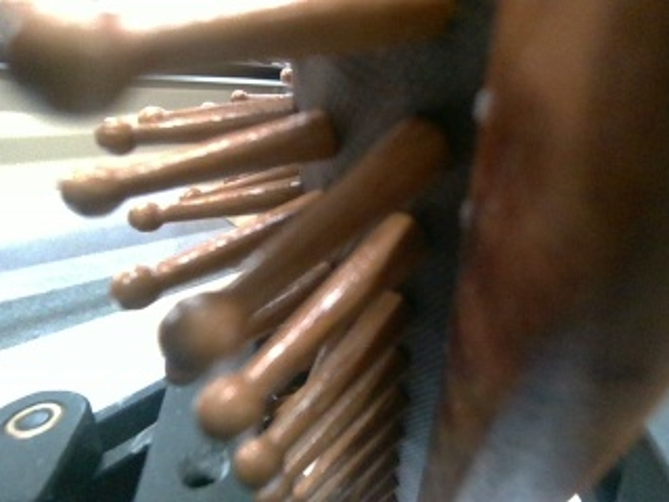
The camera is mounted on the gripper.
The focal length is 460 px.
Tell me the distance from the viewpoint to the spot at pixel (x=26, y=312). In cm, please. 140.6 cm
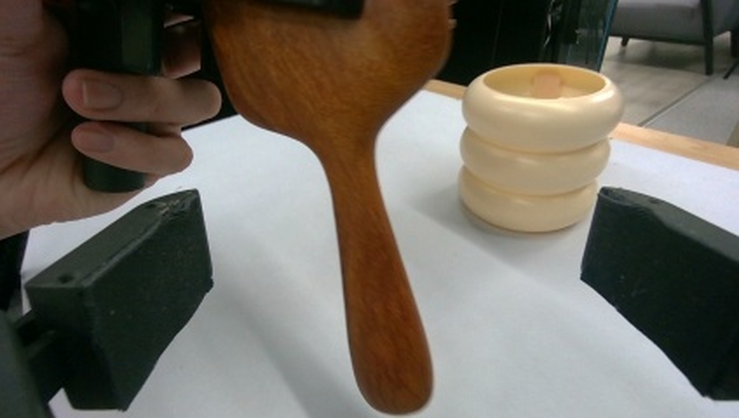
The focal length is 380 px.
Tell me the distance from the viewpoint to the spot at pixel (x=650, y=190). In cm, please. 31.4 cm
